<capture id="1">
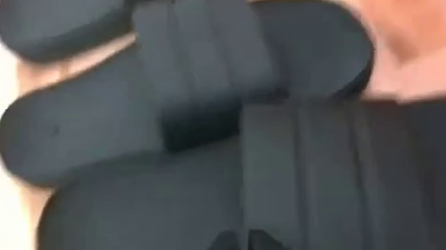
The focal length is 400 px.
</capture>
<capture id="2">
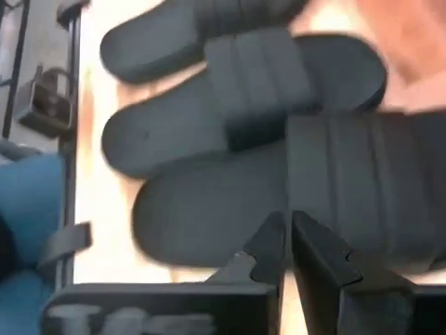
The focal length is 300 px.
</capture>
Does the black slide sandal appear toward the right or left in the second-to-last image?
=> left
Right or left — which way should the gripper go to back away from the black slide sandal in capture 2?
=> right
